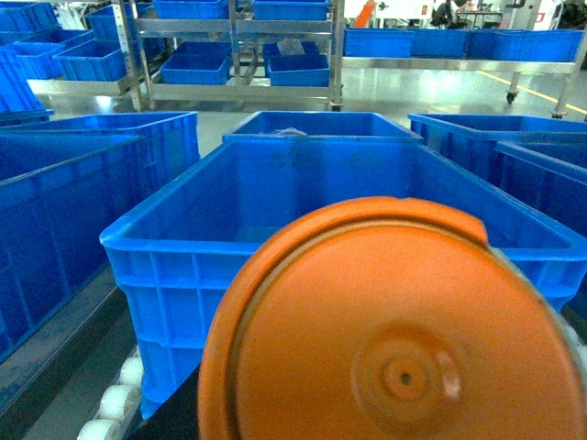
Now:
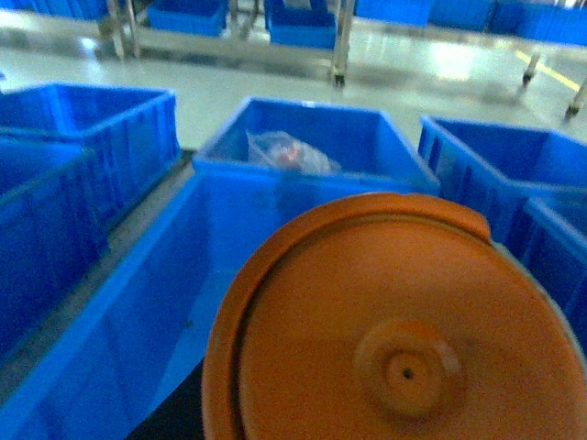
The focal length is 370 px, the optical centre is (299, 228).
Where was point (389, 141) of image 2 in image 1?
[382, 131]
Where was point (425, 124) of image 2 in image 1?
[412, 117]
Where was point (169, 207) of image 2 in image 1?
[211, 154]
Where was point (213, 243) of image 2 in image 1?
[242, 201]
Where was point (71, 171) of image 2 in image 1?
[130, 147]
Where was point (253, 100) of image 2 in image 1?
[262, 112]
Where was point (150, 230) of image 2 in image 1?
[201, 161]
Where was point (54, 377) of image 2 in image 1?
[160, 199]
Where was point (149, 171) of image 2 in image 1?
[179, 173]
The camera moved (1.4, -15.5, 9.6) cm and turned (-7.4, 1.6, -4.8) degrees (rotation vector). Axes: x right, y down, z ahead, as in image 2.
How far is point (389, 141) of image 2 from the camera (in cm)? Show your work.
Same point in image 1: (382, 131)
Lens distortion: small
Without the rotation = (382, 131) rotated by (7.4, -1.6, 4.8) degrees = (385, 86)
Parallax in y = 86 - 141 = -55 px
Pixels from centre = 86 - 228 = -142 px
Depth = (focal length * move down - pixels from centre * move ahead) / parallax = (370 * (-15.5) - (-142) * 9.6) / (-55) = (-5735 - (-1363.2)) / (-55) = -4371.8 / (-55) = 79.5 cm
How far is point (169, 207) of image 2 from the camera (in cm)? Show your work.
Same point in image 1: (211, 154)
Lens distortion: small
Without the rotation = (211, 154) rotated by (7.4, -1.6, 4.8) degrees = (205, 94)
Parallax in y = 94 - 207 = -113 px
Pixels from centre = 94 - 228 = -134 px
Depth = (focal length * move down - pixels from centre * move ahead) / parallax = (370 * (-15.5) - (-134) * 9.6) / (-113) = (-5735 - (-1286.4)) / (-113) = -4448.6 / (-113) = 39.4 cm
